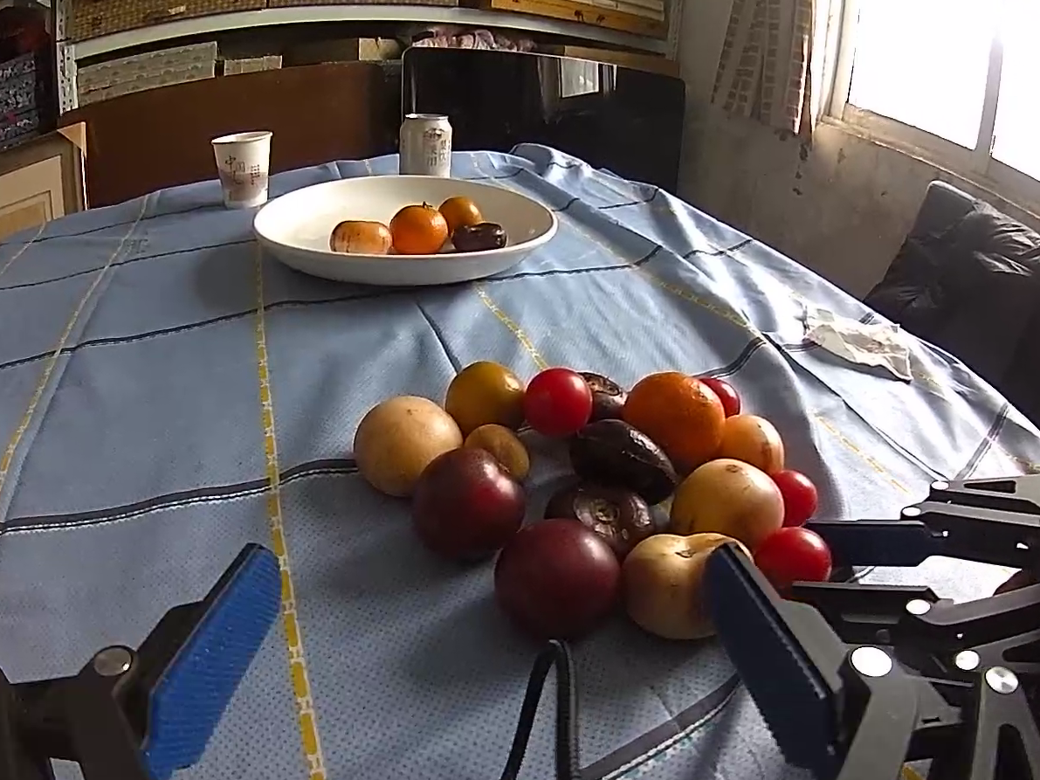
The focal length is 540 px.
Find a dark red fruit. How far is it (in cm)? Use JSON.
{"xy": [466, 503], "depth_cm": 17.9}
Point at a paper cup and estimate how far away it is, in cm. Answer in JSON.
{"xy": [244, 155], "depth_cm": 51.3}
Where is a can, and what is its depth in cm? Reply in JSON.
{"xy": [423, 132], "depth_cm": 59.3}
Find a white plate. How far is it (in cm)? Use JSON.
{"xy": [297, 223], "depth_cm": 44.7}
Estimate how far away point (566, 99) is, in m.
1.402
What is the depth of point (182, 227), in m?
0.489
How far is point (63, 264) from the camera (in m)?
0.407
